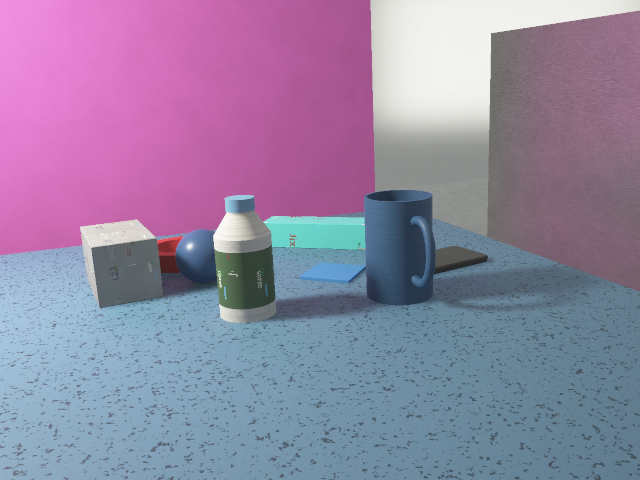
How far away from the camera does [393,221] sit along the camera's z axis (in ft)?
2.117

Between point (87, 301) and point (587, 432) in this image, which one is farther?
point (87, 301)

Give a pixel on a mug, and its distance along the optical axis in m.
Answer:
(399,246), 0.651 m

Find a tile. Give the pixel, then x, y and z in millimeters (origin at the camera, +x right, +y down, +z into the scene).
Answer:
(333, 272), at (17, 41, 780)

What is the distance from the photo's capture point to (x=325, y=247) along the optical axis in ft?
2.973

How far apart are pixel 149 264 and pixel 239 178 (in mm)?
523

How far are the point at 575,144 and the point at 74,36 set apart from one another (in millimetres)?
855

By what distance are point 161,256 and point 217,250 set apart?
21.6 centimetres

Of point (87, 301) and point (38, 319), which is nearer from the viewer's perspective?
point (38, 319)

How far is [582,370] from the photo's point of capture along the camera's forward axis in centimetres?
50.2

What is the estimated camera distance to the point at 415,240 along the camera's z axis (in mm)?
652

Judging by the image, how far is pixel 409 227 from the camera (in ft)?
2.120

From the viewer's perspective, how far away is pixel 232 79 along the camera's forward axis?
3.841 ft

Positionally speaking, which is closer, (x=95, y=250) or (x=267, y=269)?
(x=267, y=269)

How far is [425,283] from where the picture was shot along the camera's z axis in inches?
25.04

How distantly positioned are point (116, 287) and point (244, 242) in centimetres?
18.5

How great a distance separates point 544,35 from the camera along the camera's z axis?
3.425 ft

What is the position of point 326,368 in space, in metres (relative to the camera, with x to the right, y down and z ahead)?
(0.005, 0.108, 0.527)

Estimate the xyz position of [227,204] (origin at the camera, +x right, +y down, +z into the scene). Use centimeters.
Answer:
(-9.3, -3.6, 62.7)
